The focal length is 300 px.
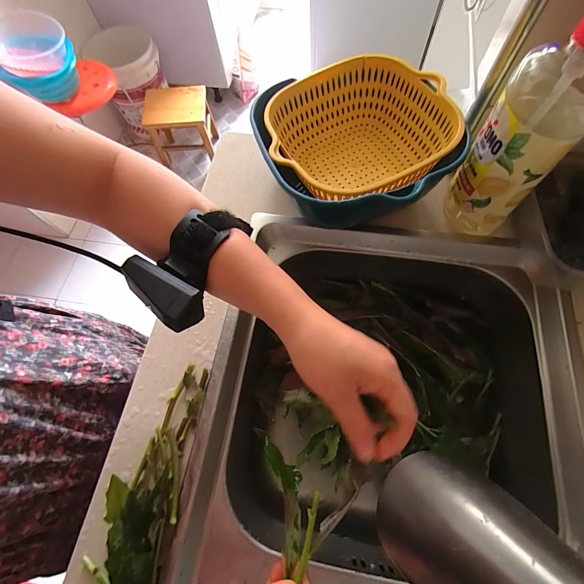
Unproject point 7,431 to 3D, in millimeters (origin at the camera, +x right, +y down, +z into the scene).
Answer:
(-285, 140, 307)

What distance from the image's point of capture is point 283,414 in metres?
0.439

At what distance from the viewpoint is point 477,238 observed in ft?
1.365

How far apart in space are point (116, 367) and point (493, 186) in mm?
570

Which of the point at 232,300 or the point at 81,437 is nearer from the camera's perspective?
the point at 232,300

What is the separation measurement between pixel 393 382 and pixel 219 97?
6.666ft

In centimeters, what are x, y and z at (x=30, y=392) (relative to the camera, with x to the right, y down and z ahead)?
(-28.9, 11.2, 33.9)

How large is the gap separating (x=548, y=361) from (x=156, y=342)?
491mm

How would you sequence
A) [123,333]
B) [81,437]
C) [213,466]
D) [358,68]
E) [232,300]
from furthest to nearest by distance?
1. [123,333]
2. [358,68]
3. [81,437]
4. [213,466]
5. [232,300]

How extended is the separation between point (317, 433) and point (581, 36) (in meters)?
0.496

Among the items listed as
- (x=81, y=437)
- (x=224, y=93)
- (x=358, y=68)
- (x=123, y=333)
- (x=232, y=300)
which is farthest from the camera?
(x=224, y=93)

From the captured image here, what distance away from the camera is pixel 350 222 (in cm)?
41.5

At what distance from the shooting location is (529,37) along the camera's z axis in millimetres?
331

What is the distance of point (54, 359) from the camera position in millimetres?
385

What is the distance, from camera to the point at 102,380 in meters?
0.438

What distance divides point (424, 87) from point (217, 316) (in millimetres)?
424

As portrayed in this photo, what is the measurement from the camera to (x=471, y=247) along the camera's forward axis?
41.8cm

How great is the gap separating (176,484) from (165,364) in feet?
0.440

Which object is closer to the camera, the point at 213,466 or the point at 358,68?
the point at 213,466

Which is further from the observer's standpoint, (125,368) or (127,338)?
(127,338)

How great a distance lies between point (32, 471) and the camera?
0.336m

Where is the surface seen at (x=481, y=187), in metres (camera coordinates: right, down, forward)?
(0.228, -0.125, 0.360)

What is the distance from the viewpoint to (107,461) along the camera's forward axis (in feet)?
1.121
